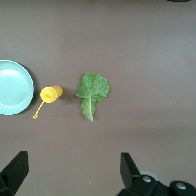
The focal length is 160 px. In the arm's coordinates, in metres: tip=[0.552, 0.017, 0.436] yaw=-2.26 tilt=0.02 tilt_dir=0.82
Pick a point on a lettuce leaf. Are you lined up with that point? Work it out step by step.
Lettuce leaf: pixel (93, 92)
Going straight down, the gripper lands at: (84, 101)
Gap right in the picture ~ 0.033 m
Gap up in the picture ~ 0.035 m
Picture right, in the arm's axes = (cos(yaw), sin(yaw)) = (cos(-2.26), sin(-2.26)) = (-0.636, -0.772)
Picture up, in the arm's axes = (-sin(yaw), cos(yaw)) = (0.772, -0.636)
Move = gap right * picture right + gap up * picture up = 0.033 * (-0.636, -0.772) + 0.035 * (0.772, -0.636) = (0.006, -0.048) m
New position = tip + move = (0.552, 0.017) + (0.006, -0.048) = (0.558, -0.031) m
Distance to move = sqrt(0.006**2 + (-0.048)**2) = 0.048 m
Lined up (within 0.02 m)? 0.048 >= 0.02, so no
